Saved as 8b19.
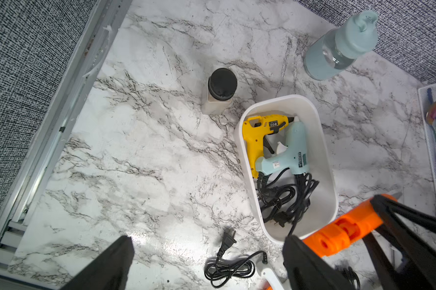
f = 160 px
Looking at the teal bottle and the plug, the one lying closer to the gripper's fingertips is the plug.
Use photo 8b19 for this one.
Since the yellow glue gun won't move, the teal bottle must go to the left in the image to meet it.
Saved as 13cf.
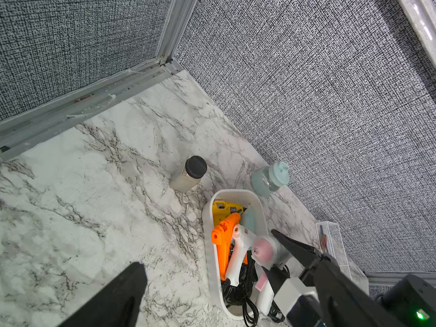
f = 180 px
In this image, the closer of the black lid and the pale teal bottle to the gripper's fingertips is the black lid.
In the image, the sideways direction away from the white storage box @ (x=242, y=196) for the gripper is left.
